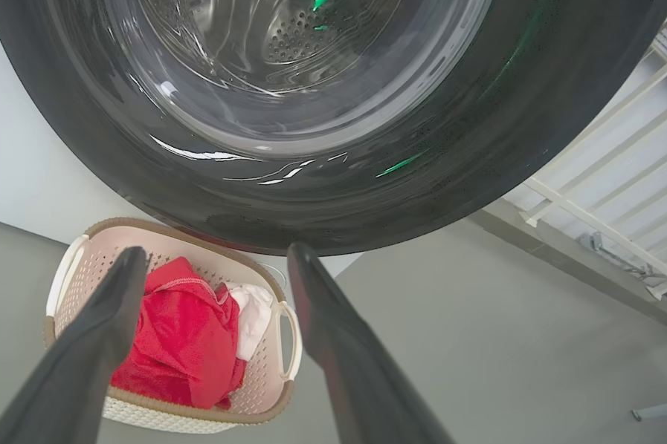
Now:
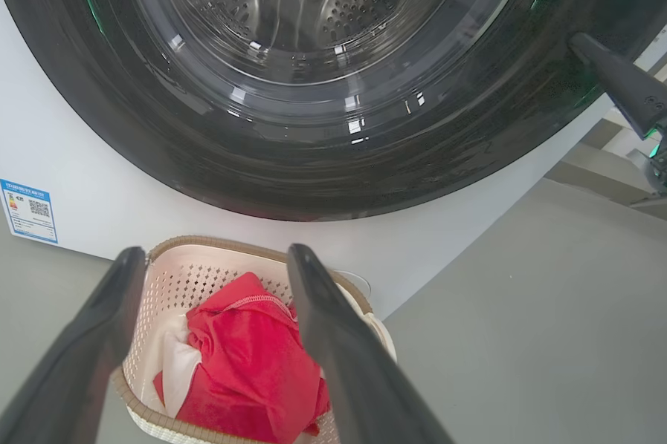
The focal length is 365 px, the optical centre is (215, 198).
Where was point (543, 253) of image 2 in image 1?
[426, 268]
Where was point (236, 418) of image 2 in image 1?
[158, 389]
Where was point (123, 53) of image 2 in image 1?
[95, 32]
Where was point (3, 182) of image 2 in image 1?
out of view
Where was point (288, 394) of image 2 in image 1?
[208, 368]
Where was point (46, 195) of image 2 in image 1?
out of view
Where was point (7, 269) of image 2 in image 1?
out of view
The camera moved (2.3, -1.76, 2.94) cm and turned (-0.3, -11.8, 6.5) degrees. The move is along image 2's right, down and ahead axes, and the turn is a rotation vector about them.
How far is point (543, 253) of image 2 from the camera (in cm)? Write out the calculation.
In image 1: (426, 268)
Lens distortion: too large to triangulate
Depth by eye ≈ 82.5 cm
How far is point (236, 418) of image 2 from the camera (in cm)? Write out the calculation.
In image 1: (158, 389)
Lens distortion: small
Corrected for the turn = (158, 389) rotated by (0.3, 11.8, -6.5) degrees = (255, 387)
Disparity in y = 387 - 418 = -31 px
Pixels from centre = 387 - 198 = 189 px
Depth = (focal length * move down - pixels from centre * move ahead) / disparity = (365 * (-1.76) - 189 * 2.94) / (-31) = (-642.4 - 555.66) / (-31) = -1198.06 / (-31) = 38.6 cm
